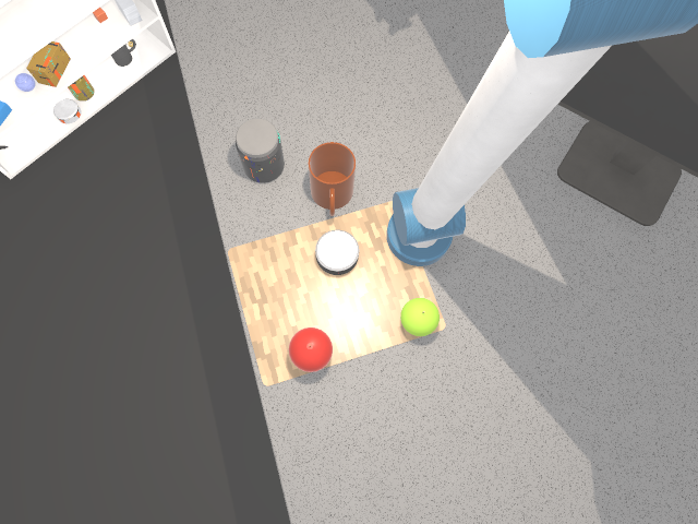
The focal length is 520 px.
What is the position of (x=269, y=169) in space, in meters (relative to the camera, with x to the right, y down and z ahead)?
(-0.159, -0.185, 1.029)

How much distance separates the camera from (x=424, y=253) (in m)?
1.000

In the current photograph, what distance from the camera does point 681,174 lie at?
43.49 inches

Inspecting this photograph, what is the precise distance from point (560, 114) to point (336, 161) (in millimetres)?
516

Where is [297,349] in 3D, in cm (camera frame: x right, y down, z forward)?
(-9.1, 15.3, 90.0)

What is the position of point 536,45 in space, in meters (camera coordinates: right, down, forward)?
(0.132, -0.153, 0.371)

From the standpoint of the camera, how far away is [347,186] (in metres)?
0.989

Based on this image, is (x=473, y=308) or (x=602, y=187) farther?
(x=602, y=187)

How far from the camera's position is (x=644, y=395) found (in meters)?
0.965

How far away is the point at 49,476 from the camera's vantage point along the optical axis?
1.446 metres

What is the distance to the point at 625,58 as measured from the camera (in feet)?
2.890

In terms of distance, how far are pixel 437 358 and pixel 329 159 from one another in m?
0.443

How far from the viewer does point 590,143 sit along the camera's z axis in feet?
3.679

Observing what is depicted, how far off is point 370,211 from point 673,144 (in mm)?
569

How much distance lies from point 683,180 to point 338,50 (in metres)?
0.795

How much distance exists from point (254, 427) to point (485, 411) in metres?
0.800

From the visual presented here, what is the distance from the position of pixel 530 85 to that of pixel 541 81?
0.013 meters

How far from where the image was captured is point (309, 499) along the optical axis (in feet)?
2.913

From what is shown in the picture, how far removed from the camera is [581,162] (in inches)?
43.55
